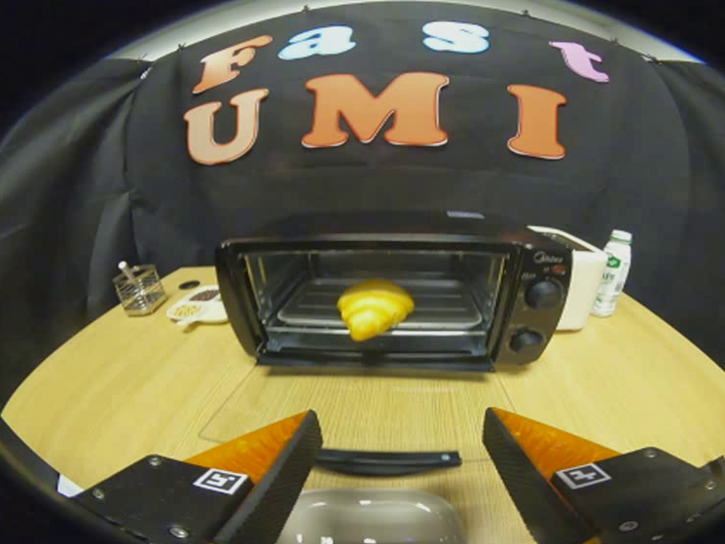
Query: What's the depth to the dark door handle at (x=388, y=461)? Tell me briefly.
Result: The depth of the dark door handle at (x=388, y=461) is 8.6 in.
Query: What's the depth to point (x=520, y=246)? Tell me briefly.
Result: The depth of point (x=520, y=246) is 10.9 in.
Query: What's the depth to point (x=499, y=344)? Tell me briefly.
Result: The depth of point (x=499, y=344) is 12.7 in.
Query: What's the depth to point (x=200, y=310)? Tell me briefly.
Result: The depth of point (x=200, y=310) is 22.1 in.
Query: What's the depth to point (x=205, y=272)? Tell me briefly.
Result: The depth of point (x=205, y=272) is 33.4 in.
Query: What's the depth to point (x=632, y=402)? Tell me briefly.
Result: The depth of point (x=632, y=402) is 10.1 in.
Query: From the camera, how far is point (x=558, y=177)? Tell me briefly.
Result: From the lens, point (x=558, y=177) is about 26.0 in away.
Query: Distance of point (x=221, y=475) from the lens? Tell me briefly.
Result: In this image, the depth of point (x=221, y=475) is roughly 2.8 in.
